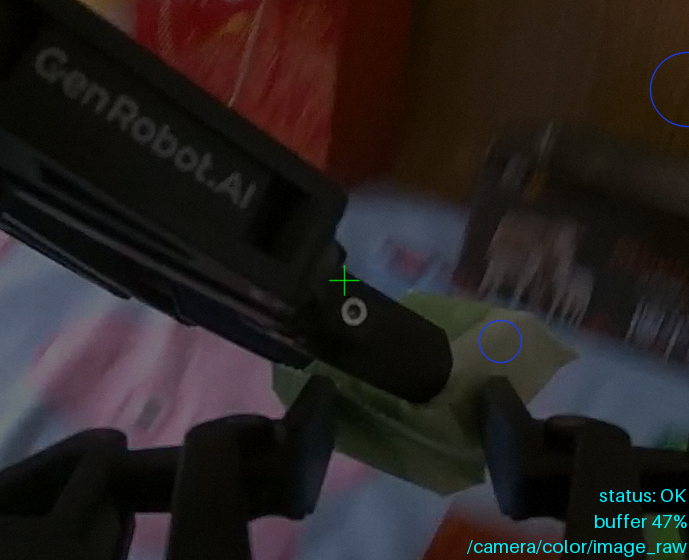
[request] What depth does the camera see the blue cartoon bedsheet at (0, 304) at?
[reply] 29.2 centimetres
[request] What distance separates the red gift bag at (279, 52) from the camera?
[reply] 43.4 centimetres
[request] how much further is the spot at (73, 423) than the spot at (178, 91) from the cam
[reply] 14.7 centimetres
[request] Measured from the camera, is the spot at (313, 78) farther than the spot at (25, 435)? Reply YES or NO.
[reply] YES
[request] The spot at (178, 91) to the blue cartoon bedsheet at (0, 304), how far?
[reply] 25.7 centimetres
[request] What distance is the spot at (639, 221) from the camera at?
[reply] 29.1 centimetres
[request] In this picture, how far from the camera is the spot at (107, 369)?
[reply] 26.2 centimetres
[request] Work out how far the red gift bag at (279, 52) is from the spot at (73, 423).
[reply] 29.6 centimetres
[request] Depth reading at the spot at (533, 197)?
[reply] 32.0 centimetres
